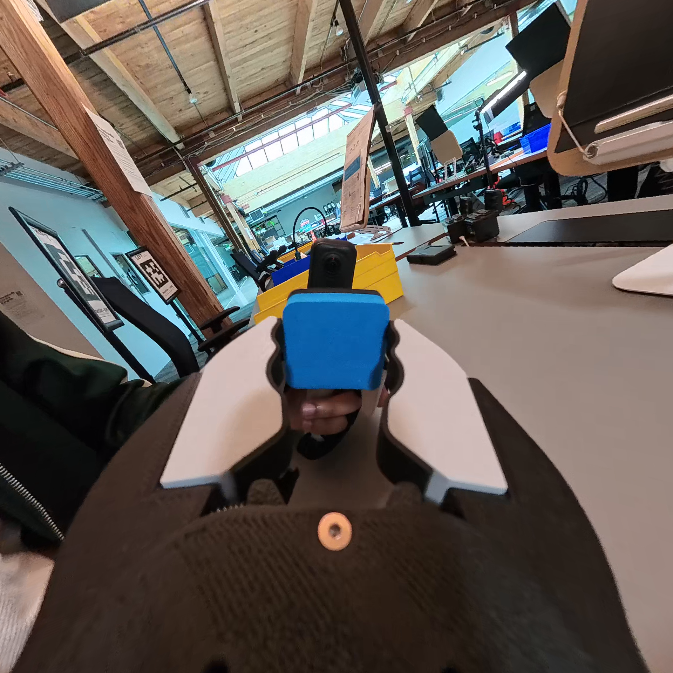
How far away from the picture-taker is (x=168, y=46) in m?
3.35

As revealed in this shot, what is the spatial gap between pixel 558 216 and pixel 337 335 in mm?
653

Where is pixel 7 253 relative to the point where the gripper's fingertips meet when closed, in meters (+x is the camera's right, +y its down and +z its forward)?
(-3.373, -0.847, 2.750)

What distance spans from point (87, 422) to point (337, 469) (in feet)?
0.97

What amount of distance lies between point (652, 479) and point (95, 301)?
1.06 metres

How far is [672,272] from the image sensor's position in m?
0.27

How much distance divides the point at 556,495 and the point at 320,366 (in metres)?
0.10

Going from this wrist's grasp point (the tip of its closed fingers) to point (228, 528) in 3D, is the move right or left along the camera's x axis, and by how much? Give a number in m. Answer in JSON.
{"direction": "left", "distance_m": 0.019}

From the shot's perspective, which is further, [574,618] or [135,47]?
[135,47]

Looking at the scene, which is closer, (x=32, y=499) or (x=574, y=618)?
(x=574, y=618)

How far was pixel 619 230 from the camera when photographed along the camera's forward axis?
40.4cm

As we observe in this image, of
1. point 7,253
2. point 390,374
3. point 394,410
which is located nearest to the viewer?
point 394,410

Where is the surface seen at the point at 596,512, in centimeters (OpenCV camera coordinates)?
(13.7, 9.3, 14.9)

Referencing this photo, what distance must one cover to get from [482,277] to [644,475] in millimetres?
368

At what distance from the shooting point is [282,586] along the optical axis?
44 mm

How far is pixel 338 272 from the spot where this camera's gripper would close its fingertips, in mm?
144

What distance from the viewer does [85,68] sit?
3.09 meters

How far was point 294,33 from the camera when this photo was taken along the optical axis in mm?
4183

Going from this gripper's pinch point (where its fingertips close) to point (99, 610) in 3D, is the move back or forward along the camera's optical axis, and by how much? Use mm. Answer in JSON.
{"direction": "back", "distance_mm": 104}

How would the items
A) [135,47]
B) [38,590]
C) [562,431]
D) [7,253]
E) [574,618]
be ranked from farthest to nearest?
[135,47], [7,253], [38,590], [562,431], [574,618]

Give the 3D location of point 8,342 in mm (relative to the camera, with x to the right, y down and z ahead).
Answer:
(-343, 6, 296)

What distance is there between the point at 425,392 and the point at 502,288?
389 millimetres

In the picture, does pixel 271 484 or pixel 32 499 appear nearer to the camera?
pixel 271 484

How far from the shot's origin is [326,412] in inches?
8.87

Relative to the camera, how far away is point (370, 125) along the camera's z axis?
1.13 meters

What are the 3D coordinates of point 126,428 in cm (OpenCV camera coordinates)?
(-24.9, 11.0, 33.5)

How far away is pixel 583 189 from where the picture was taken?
1.59 metres
